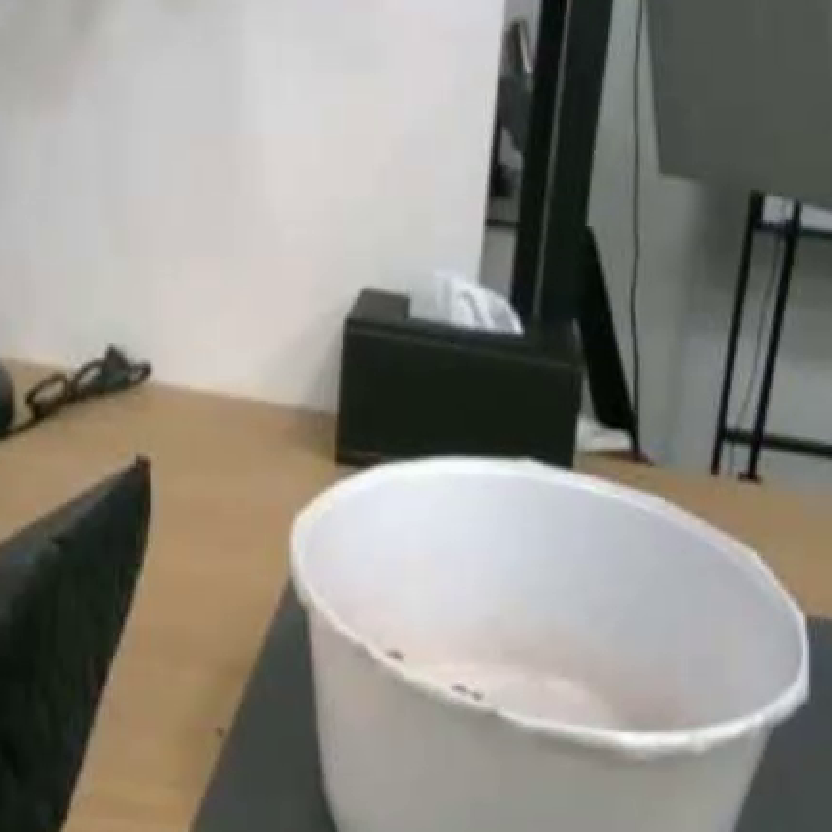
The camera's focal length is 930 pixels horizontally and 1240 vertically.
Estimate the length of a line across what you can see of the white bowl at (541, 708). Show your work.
Physical size ≈ 18.2 cm
Opposite edges: (294, 585), (740, 807)
Apparent size = sqrt((740 - 294)^2 + (807 - 585)^2) = 498 px
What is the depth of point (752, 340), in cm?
282.2
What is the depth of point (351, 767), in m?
0.368
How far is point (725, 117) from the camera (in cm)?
183.3
